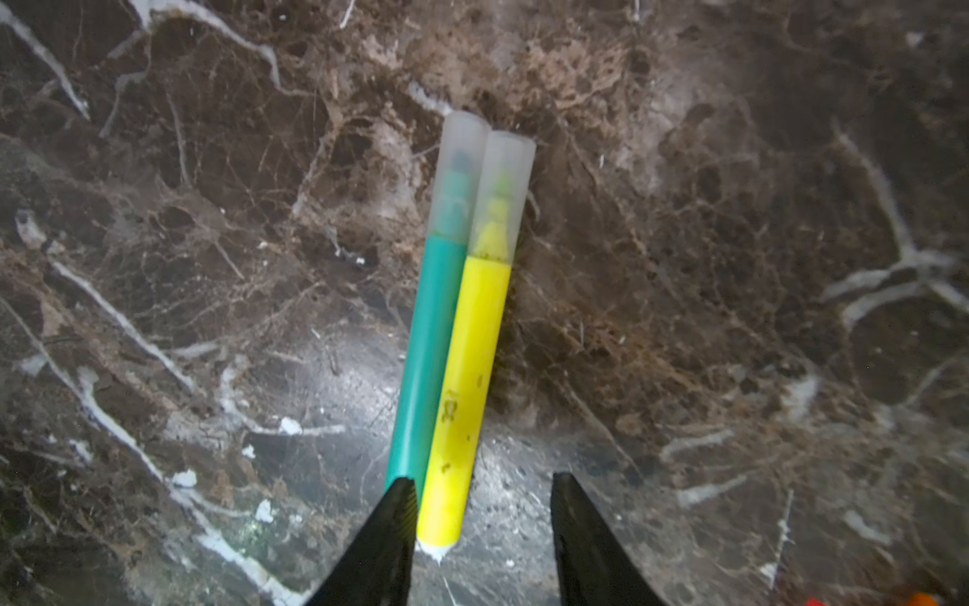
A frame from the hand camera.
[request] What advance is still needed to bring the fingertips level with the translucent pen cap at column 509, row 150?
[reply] I'd say 4.7 centimetres.
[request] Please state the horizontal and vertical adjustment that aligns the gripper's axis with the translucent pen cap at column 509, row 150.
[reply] Move the gripper 0.7 centimetres right and 8.0 centimetres up.
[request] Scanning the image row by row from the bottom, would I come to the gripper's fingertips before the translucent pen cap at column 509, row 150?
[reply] Yes.
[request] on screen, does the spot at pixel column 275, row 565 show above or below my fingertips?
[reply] The spot at pixel column 275, row 565 appears below the fingertips in the shot.
